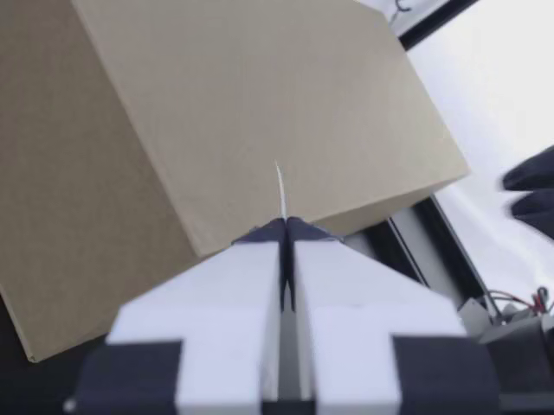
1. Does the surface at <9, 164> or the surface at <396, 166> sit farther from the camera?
the surface at <396, 166>
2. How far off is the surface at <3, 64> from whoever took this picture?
0.233 metres
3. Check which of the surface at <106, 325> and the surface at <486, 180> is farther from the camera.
the surface at <486, 180>
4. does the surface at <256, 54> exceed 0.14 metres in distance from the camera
yes
